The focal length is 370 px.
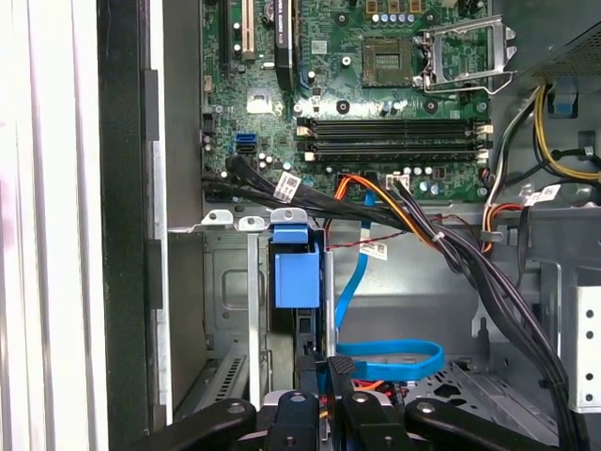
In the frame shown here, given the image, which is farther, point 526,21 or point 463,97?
point 463,97

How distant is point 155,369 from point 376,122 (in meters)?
0.248

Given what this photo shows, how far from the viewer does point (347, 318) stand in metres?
0.341

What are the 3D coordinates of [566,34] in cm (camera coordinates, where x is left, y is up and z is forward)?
(-17.2, 12.6, 23.6)

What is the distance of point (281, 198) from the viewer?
0.845ft

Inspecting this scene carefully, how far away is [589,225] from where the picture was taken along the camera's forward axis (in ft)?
0.690

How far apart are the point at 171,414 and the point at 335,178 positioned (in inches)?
8.40

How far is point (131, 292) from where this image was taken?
0.164 metres

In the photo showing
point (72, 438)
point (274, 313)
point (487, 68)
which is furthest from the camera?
point (72, 438)

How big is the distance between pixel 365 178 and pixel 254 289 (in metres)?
0.148

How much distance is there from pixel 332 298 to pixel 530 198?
170 millimetres

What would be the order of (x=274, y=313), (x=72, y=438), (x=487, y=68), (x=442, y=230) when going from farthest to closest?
(x=72, y=438) > (x=487, y=68) > (x=442, y=230) > (x=274, y=313)

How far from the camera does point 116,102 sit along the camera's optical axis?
0.530 ft

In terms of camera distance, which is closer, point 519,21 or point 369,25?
point 519,21

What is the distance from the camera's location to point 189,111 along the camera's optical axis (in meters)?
0.281

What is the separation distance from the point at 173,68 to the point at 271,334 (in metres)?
0.178

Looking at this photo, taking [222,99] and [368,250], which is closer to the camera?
[368,250]

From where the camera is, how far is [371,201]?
0.284 metres

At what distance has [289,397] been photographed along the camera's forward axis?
112mm

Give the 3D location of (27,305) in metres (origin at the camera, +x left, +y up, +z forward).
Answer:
(0.253, -0.070, 0.343)

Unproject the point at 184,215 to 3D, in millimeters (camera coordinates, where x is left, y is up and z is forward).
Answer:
(82, 11, 265)

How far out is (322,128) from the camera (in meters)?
0.312

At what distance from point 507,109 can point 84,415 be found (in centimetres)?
48.0
